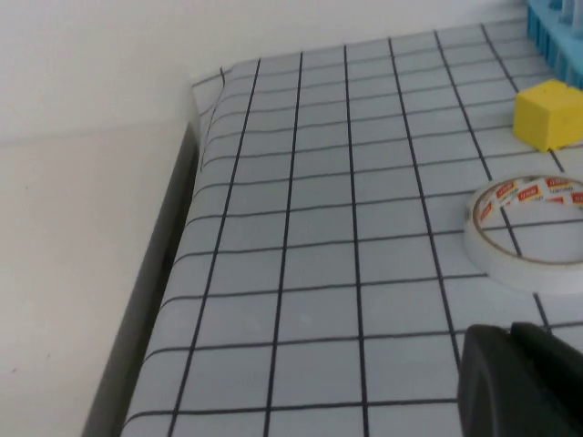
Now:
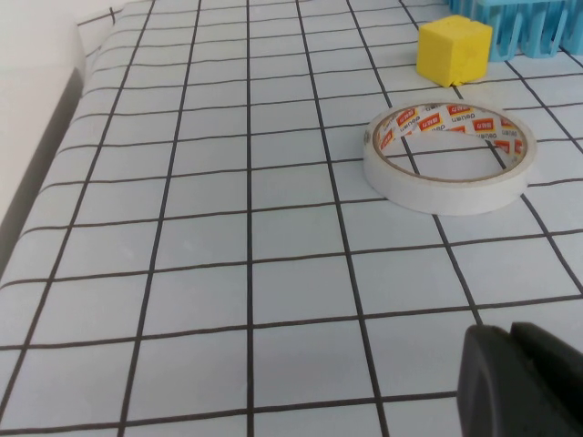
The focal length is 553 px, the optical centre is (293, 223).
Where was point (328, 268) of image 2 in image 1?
[433, 346]
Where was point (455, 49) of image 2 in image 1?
[552, 119]
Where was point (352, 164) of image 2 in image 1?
[453, 237]
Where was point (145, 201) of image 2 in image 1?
[265, 273]
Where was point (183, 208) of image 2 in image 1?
[299, 280]
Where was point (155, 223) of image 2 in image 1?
[275, 295]
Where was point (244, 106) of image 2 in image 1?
[348, 173]
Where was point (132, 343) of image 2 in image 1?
[265, 413]
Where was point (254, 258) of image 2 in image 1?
[365, 333]
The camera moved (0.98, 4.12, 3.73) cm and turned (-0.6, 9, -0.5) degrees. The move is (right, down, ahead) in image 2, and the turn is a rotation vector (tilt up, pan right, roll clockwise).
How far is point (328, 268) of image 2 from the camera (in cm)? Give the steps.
In image 1: (433, 346)
Lens distortion: small
Corrected for the turn = (433, 346) rotated by (0.6, -9, 0.5) degrees = (342, 338)
Disparity in y = 338 − 268 = 70 px
Pixels from centre = 338 − 223 = 115 px
Depth = (focal length × move down − pixels from centre × move ahead) / disparity = (553 × 4.12 − 115 × 3.73) / 70 = (2278.36 − 428.95) / 70 = 1849.41 / 70 = 26.4 cm
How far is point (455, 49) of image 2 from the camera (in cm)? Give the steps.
In image 1: (552, 119)
Lens distortion: small
Corrected for the turn = (552, 119) rotated by (0.6, -9, 0.5) degrees = (454, 121)
Disparity in y = 121 − 49 = 72 px
Pixels from centre = 121 − 223 = -102 px
Depth = (focal length × move down − pixels from centre × move ahead) / disparity = (553 × 4.12 − (-102) × 3.73) / 72 = (2278.36 − (-380.46)) / 72 = 2658.82 / 72 = 36.9 cm
